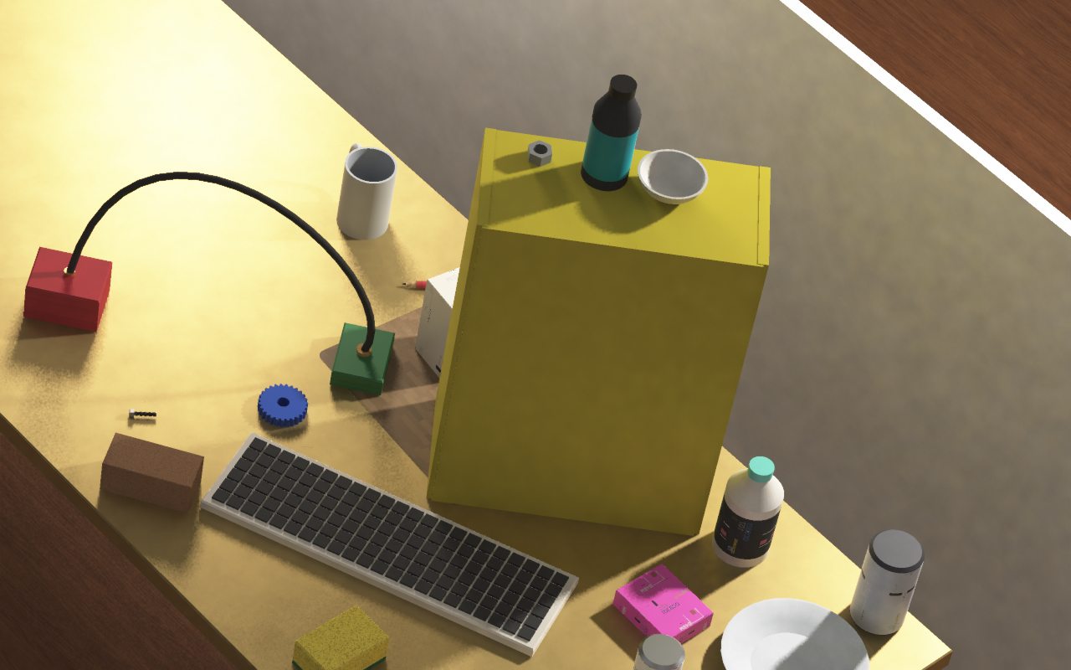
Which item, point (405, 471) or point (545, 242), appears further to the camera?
point (405, 471)

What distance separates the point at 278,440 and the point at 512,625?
1.276ft

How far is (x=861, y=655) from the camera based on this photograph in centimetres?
471.3

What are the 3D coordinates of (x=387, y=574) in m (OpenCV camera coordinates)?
(-0.172, 0.278, 4.699)

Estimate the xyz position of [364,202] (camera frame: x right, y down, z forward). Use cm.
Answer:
(-21.4, -16.6, 505.0)

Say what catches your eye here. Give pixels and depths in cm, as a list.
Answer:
- bowl [672,176]: 457.8 cm
- bottle [748,514]: 474.0 cm

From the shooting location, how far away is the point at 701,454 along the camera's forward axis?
4.727 metres

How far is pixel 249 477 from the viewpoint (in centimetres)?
477.2

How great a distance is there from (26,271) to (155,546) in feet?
1.519

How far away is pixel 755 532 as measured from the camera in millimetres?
4762

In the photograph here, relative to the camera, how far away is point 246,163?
5163 millimetres

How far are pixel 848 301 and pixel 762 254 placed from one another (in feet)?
2.335

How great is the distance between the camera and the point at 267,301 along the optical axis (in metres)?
5.000

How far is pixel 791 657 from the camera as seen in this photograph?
4715 mm

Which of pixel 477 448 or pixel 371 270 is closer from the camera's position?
pixel 477 448

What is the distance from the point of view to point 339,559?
15.445ft

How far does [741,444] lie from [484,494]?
2.630 ft
